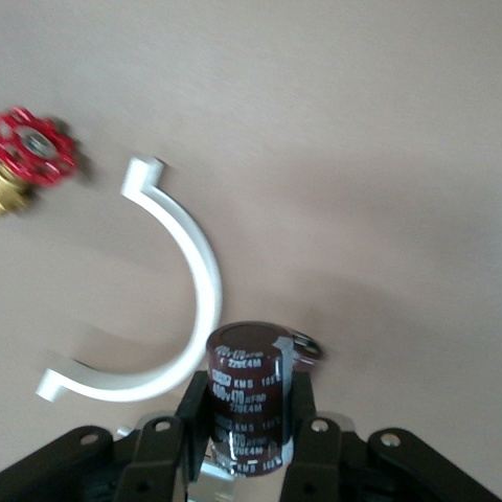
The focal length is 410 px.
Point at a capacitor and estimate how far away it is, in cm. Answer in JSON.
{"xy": [250, 355], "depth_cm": 12.9}
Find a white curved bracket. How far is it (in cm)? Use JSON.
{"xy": [71, 375], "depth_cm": 30.3}
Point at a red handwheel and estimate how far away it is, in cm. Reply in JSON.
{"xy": [25, 141], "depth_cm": 24.1}
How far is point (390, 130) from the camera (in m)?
0.251
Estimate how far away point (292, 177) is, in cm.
26.5
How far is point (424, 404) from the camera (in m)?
0.296
